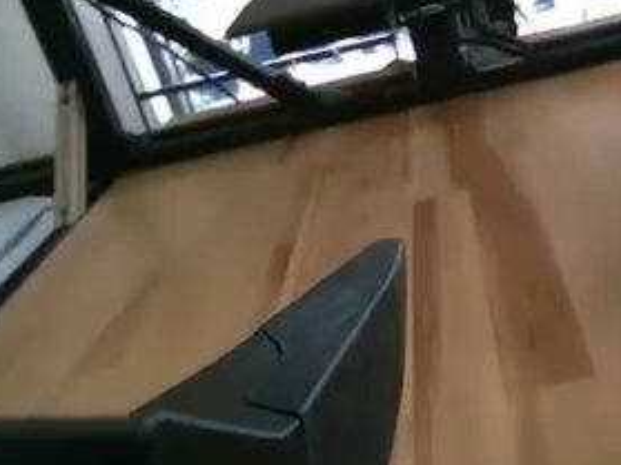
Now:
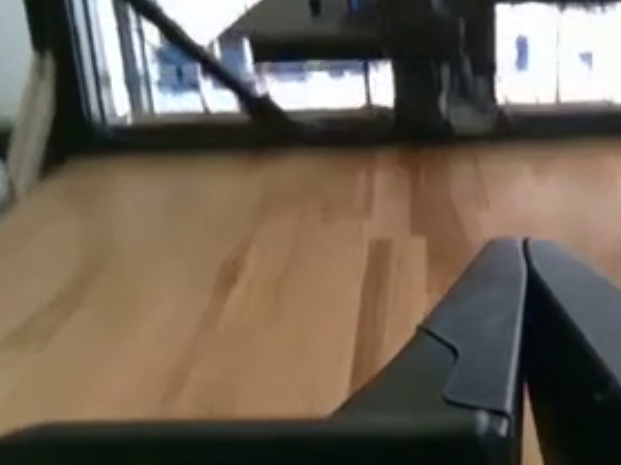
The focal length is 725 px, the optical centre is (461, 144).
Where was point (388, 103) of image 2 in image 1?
[410, 60]
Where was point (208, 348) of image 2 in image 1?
hidden
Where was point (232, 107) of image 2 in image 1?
[259, 94]
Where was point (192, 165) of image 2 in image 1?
[230, 162]
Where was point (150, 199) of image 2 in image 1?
[195, 202]
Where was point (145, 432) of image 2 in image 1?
on the gripper
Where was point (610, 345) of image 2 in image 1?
on the gripper
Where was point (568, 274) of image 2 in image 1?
on the gripper
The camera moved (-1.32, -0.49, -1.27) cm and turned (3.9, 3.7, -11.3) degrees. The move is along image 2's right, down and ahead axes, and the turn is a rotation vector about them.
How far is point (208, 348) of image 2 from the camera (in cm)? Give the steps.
Same point in image 1: hidden, so can't triangulate
Estimated depth: about 42.2 cm
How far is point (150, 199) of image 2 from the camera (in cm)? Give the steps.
Same point in image 1: (195, 202)
Lens distortion: small
With the camera's turn undone = (195, 202) rotated by (-3.9, -3.7, 11.3) degrees = (128, 194)
Disparity in x = 128 - 150 = -22 px
Pixels from centre = 128 - 461 = -333 px
Depth = (focal length * move right - pixels from centre * move ahead) / disparity = (725 * (-1.32) - (-333) * (-1.27)) / (-22) = (-957 - 422.91) / (-22) = -1379.91 / (-22) = 62.7 cm
